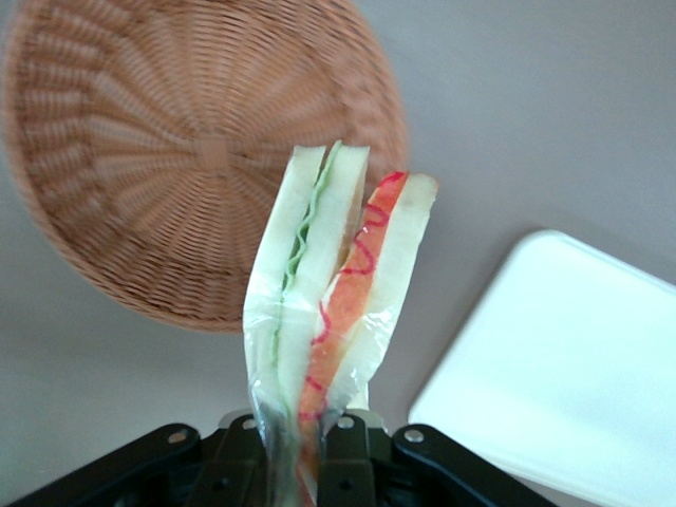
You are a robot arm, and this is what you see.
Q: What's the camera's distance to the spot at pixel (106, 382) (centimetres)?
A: 44.1 cm.
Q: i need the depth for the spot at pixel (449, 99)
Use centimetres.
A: 33.4 cm, roughly.
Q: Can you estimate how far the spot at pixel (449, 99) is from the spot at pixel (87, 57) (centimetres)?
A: They're about 28.1 cm apart.
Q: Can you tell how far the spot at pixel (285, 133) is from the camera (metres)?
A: Estimated at 0.333 m.
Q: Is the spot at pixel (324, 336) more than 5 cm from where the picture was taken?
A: Yes
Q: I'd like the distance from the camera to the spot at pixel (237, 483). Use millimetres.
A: The spot at pixel (237, 483) sits about 86 mm away.
